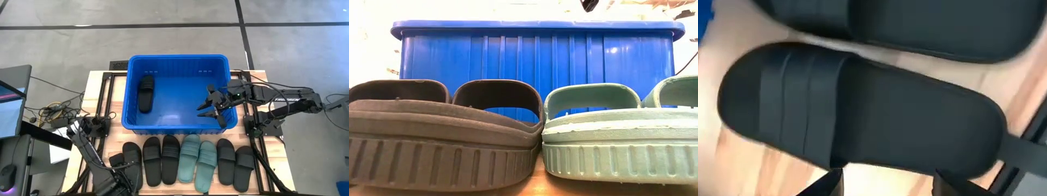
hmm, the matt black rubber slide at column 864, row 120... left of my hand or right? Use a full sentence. For alignment with the matt black rubber slide at column 864, row 120, the direction of travel is left.
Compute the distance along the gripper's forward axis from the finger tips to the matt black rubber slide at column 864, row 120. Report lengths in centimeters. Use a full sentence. For the fingertips to be even with the matt black rubber slide at column 864, row 120, the arm must advance 11.7 cm.
